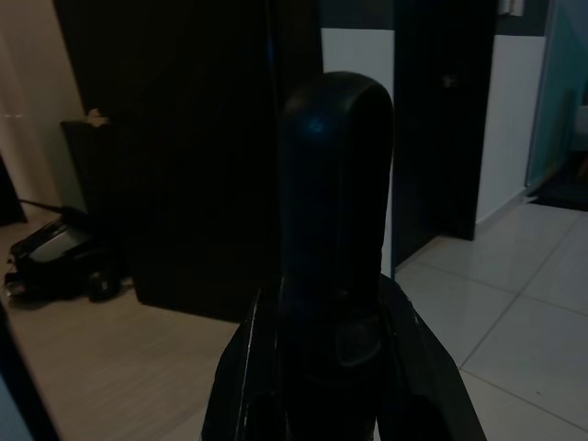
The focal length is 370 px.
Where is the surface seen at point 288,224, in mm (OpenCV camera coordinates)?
(-1, 2, 67)

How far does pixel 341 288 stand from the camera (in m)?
0.070

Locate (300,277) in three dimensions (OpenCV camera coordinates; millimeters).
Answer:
(1, 12, 69)

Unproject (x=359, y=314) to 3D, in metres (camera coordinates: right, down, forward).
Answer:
(0.013, 0.020, 0.072)

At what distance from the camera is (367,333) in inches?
2.85

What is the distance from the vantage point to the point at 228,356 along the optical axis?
0.232ft

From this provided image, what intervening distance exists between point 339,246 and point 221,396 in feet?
0.108

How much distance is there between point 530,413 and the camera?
95.9 centimetres

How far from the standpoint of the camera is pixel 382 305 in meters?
0.077

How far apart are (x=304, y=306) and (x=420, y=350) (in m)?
0.023

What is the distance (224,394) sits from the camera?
0.207ft

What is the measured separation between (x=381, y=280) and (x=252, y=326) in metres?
0.031

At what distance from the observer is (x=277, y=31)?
969mm

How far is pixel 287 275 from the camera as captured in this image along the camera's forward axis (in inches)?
2.81

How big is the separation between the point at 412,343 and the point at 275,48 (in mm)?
1027

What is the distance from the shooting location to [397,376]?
0.066 meters
